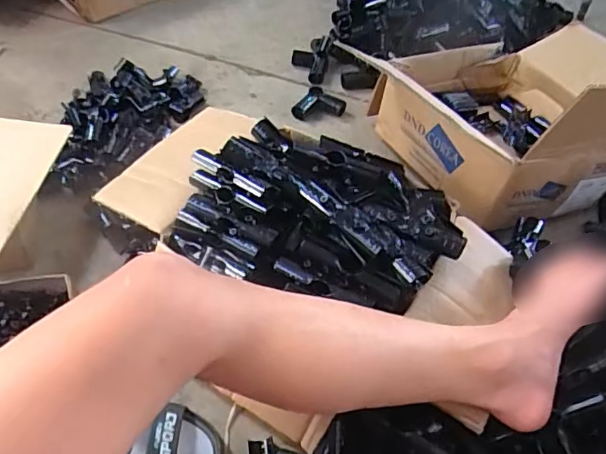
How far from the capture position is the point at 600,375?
0.640 metres

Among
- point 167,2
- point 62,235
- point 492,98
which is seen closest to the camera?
point 62,235

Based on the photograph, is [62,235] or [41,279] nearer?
[41,279]

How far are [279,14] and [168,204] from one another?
2.574 feet

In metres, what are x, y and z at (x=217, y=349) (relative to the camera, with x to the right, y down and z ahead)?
(-0.078, 0.112, 0.474)

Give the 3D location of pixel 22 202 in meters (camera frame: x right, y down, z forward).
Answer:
(-0.406, -0.036, 0.747)

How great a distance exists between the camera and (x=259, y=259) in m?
0.657

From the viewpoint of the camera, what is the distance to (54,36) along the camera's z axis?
1.262 metres

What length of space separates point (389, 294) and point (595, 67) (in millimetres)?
704

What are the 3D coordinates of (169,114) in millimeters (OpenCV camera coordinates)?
(-258, -216, 1009)

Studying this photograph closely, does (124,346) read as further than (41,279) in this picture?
No

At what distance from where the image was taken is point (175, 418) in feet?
2.053

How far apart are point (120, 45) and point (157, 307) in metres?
0.948

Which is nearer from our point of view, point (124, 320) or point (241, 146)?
point (124, 320)

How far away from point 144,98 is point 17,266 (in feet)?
1.344

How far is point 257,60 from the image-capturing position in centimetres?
116.9

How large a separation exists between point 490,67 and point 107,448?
3.102 ft

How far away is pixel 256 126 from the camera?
31.06 inches

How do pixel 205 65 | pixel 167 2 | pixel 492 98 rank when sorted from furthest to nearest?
pixel 167 2, pixel 205 65, pixel 492 98

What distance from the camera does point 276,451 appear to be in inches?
25.25

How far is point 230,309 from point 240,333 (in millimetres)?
24

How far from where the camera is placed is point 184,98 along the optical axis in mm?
1028

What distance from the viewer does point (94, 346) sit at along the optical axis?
17.57 inches
